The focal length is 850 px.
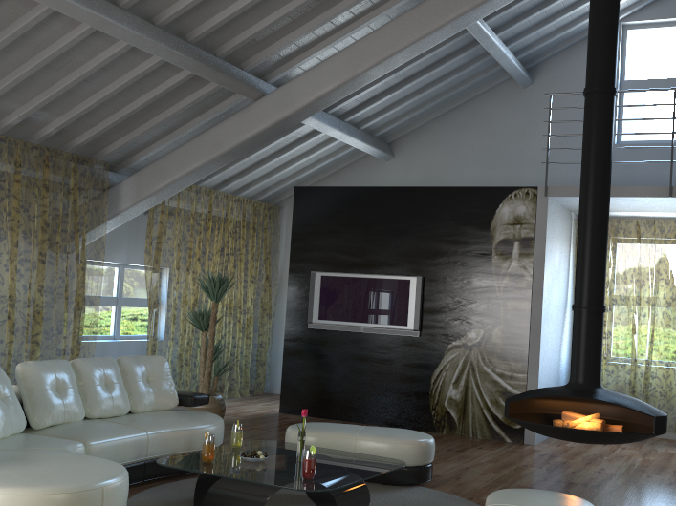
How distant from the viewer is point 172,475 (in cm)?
588

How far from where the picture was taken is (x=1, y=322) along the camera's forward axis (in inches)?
467

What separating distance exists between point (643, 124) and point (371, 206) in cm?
341

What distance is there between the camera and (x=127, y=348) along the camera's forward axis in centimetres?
1036

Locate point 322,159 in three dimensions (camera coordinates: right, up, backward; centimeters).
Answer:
(-19, 120, -1099)

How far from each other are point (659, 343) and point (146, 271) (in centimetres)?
999

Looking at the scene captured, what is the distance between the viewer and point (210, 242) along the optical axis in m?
17.2

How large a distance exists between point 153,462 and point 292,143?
5.29 meters

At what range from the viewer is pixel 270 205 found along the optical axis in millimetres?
18818

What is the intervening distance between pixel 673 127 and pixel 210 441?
17.9 feet

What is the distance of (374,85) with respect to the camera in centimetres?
933

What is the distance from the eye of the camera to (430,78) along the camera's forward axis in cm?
983

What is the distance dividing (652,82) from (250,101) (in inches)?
186

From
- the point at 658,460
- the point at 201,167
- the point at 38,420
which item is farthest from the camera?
the point at 201,167

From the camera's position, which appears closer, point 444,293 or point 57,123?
point 57,123

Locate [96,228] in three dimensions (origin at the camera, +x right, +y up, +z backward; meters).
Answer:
(-3.76, 0.38, -13.41)

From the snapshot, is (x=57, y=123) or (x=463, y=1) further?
(x=57, y=123)

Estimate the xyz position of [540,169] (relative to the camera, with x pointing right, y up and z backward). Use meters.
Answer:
(2.47, 1.02, -10.24)

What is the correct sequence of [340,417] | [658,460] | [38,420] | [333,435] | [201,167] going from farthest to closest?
[340,417] > [201,167] > [658,460] > [333,435] > [38,420]

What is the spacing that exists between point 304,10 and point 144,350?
16.5 ft

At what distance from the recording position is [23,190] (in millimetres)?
12381

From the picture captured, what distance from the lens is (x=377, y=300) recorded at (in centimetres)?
919
